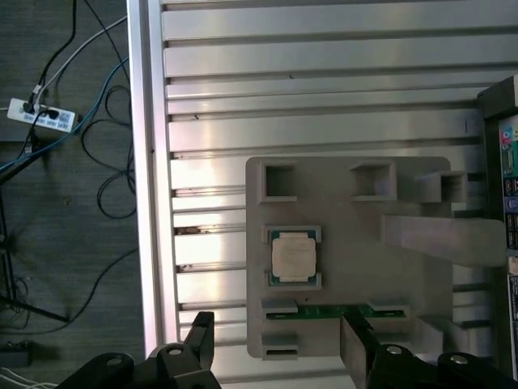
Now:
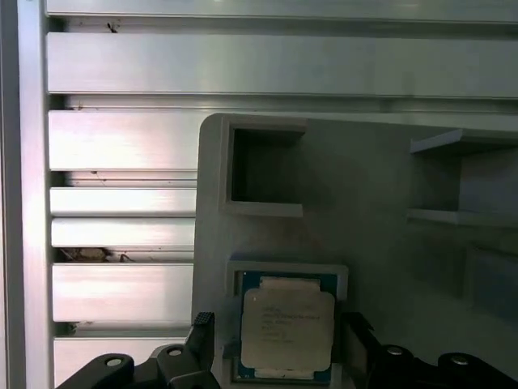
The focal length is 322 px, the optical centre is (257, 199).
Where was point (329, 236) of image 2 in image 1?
[311, 213]
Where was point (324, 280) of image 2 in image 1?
[309, 233]
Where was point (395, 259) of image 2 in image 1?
[345, 223]
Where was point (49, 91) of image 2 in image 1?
[170, 150]
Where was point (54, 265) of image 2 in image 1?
[175, 236]
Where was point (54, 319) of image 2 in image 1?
[176, 264]
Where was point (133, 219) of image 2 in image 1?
[214, 211]
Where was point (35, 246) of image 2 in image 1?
[164, 228]
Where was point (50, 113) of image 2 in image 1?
[171, 161]
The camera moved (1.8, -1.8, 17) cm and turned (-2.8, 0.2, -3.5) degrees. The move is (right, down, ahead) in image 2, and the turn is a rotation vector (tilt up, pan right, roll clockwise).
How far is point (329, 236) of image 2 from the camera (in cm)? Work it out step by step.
Same point in image 1: (311, 213)
Lens distortion: small
With the camera's turn undone = (311, 213) rotated by (2.8, -0.2, 3.5) degrees = (309, 200)
Shift in y = 200 − 236 = -36 px
Pixels from centre = 200 − 199 = 1 px
Depth = (focal length × move down − pixels from centre × move ahead) / shift = (322 × (-1.8) − 1 × 17) / (-36) = (-579.6 − 17) / (-36) = -596.6 / (-36) = 16.6 cm
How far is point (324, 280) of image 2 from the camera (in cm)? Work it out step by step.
Same point in image 1: (309, 233)
Lens distortion: small
With the camera's turn undone = (309, 233) rotated by (2.8, -0.2, 3.5) degrees = (306, 220)
Shift in y = 220 − 280 = -60 px
Pixels from centre = 220 − 199 = 21 px
Depth = (focal length × move down − pixels from centre × move ahead) / shift = (322 × (-1.8) − 21 × 17) / (-60) = (-579.6 − 357) / (-60) = -936.6 / (-60) = 15.6 cm
